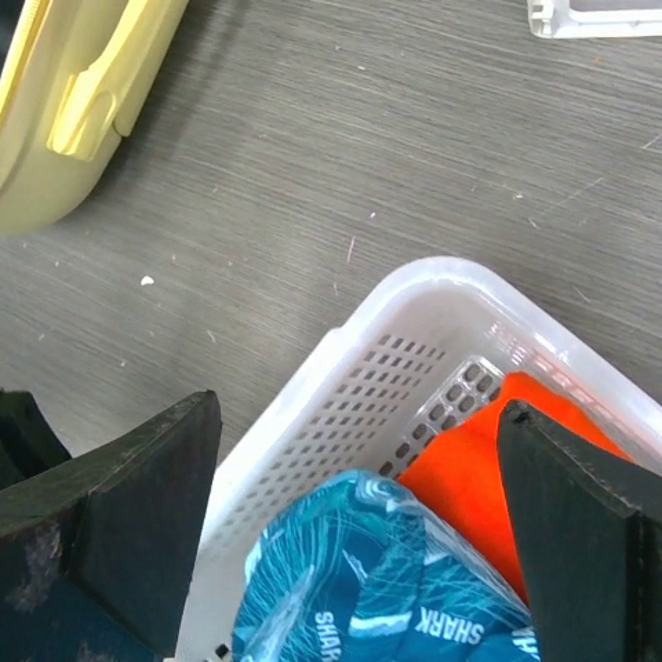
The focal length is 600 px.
To set a sponge in the same half of the image as the part of the cloth at (450, 476), should the robot put it in the left or right half?
right
Say the white perforated basket at (446, 330) is blown rightward. Does it drift toward the edge or the middle of the image?
the edge
Drag the cloth at (450, 476) horizontally toward the nearest side edge of the frame. Which of its sides is at the back, right or left?
left
When adding a border on one side to centre the white perforated basket at (446, 330), which side gets the border, right or left?
right
